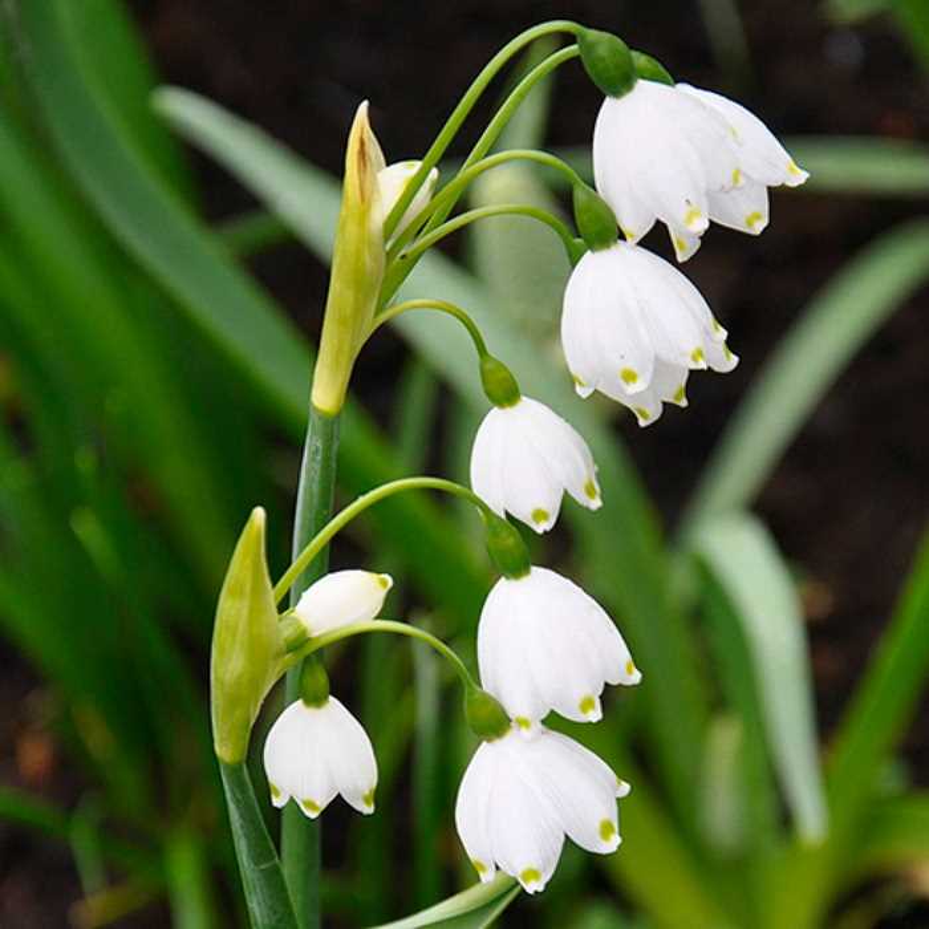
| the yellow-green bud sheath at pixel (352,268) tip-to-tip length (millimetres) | 39 |
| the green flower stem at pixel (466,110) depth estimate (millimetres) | 327 |
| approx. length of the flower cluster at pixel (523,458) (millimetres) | 102 |
